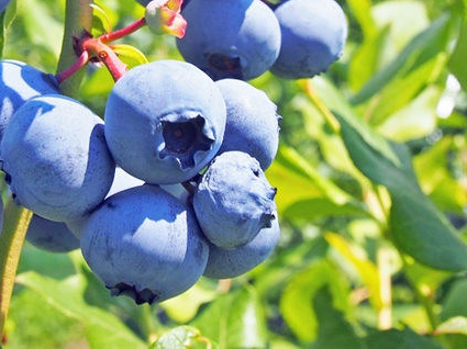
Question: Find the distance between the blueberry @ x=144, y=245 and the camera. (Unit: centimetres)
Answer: 14.3

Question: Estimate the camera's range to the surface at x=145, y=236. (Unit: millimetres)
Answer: 143

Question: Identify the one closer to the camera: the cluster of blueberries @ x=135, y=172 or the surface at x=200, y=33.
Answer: cluster of blueberries @ x=135, y=172

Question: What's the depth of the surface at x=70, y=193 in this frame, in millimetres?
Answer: 143

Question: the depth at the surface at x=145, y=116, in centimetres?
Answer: 14.1

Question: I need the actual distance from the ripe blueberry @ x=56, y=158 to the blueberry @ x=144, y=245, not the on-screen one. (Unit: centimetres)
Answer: 1.4

